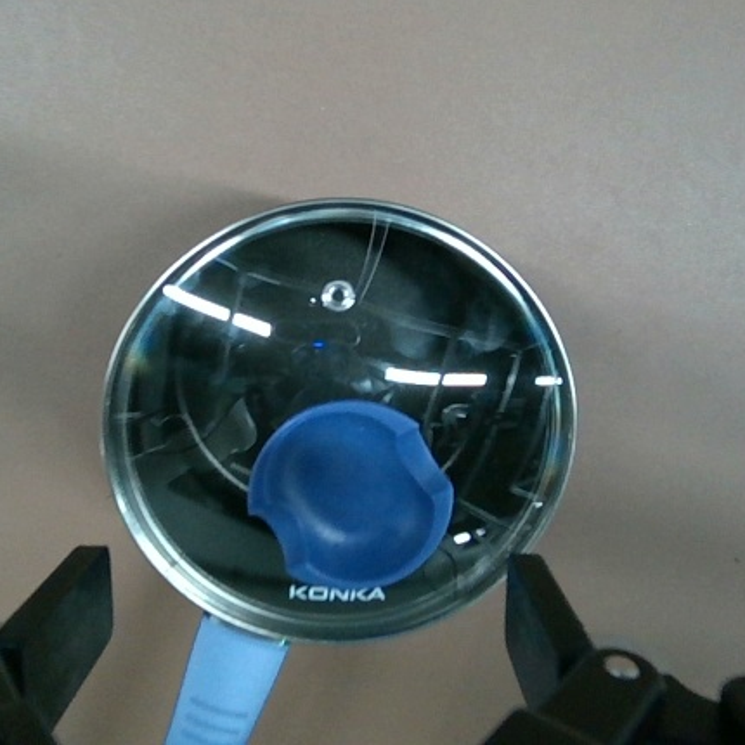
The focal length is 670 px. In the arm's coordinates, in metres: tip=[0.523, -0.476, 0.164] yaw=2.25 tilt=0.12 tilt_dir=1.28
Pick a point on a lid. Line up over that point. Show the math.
Lid: at (330, 304)
Spot straight below the gripper: (308, 522)
Offset right in the image ≈ 0.011 m
Offset up in the image ≈ 0.054 m
Image right, in the arm's axes = (cos(yaw), sin(yaw)) = (cos(2.25), sin(2.25)) = (-0.628, 0.778)
Image up, in the arm's axes = (-sin(yaw), cos(yaw)) = (-0.778, -0.628)
Move = offset right * image right + offset up * image up = 0.011 * (-0.628, 0.778) + 0.054 * (-0.778, -0.628) = (-0.049, -0.025) m
New position = tip + move = (0.523, -0.476) + (-0.049, -0.025) = (0.474, -0.501) m
Length of the move = sqrt((-0.049)^2 + (-0.025)^2) = 0.055 m
Lined up before moving (within 0.02 m)? 0.055 >= 0.02, so no
